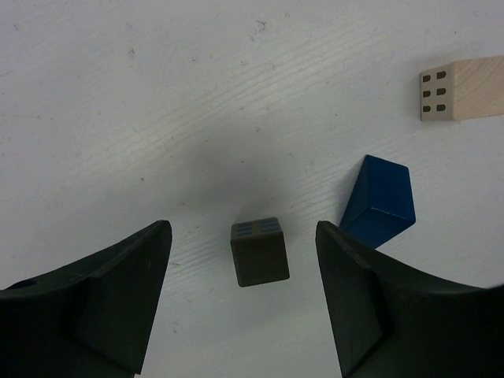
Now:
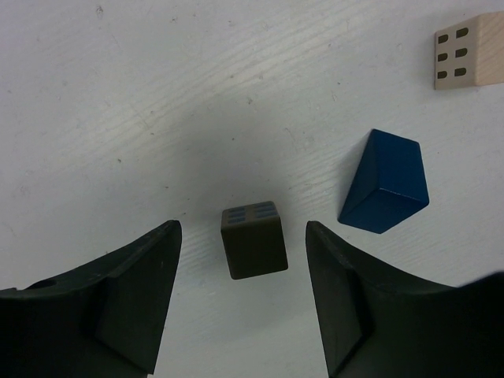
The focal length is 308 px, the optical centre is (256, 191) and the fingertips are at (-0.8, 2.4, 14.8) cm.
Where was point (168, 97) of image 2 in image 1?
[186, 125]
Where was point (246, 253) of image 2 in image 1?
[252, 264]
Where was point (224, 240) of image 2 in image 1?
[232, 251]
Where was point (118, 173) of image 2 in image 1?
[141, 190]
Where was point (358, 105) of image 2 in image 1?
[353, 134]
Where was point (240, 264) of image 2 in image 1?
[247, 274]
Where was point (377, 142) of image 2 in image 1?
[370, 166]
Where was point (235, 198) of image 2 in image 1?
[243, 214]
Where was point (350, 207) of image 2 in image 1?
[346, 224]
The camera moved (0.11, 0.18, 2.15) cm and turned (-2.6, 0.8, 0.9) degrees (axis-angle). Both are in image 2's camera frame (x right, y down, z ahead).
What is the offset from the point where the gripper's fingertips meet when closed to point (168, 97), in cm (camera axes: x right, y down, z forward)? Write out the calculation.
Match in image 1: (186, 125)
Lens distortion: small
Corrected for the turn = (186, 125) rotated by (2.6, -0.8, -0.9) degrees = (180, 111)
Disparity in y = 111 − 97 = 14 px
Pixels from centre = 111 − 191 = -80 px
Depth = (focal length × move down − pixels from centre × move ahead) ÷ disparity = (308 × 0.18 − (-80) × 2.15) ÷ 14 = (55.44 − (-172)) ÷ 14 = 227.44 ÷ 14 = 16.2 cm
Right of the camera = (x − centre x) × depth ÷ focal length = (168 − 256) × 16.2 ÷ 308 = -4.6 cm
Down from the camera = (y − centre y) × depth ÷ focal length = (97 − 191) × 16.2 ÷ 308 = -4.9 cm
Offset = (right, down, depth) − fingertips = (-4.6, -4.9, 16.2) − (-0.8, 2.4, 14.8) = (-3.8, -7.3, 1.4) cm
Would closing now pinch that exact spot? no
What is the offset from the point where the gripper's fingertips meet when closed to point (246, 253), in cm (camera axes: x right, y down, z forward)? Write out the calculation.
Match in image 1: (252, 264)
Lens distortion: small
Corrected for the turn = (252, 264) rotated by (2.6, -0.8, -0.9) degrees = (249, 249)
Disparity in y = 249 − 253 = -4 px, too small to triangulate
Depth ≈ 15.1 cm
Right of the camera = (x − centre x) × depth ÷ focal length = (246 − 256) × 15.1 ÷ 308 = -0.5 cm
Down from the camera = (y − centre y) × depth ÷ focal length = (253 − 191) × 15.1 ÷ 308 = 3.0 cm
Offset = (right, down, depth) − fingertips = (-0.5, 3.0, 15.1) − (-0.8, 2.4, 14.8) = (0.3, 0.6, 0.3) cm
Would closing now pinch that exact spot? yes
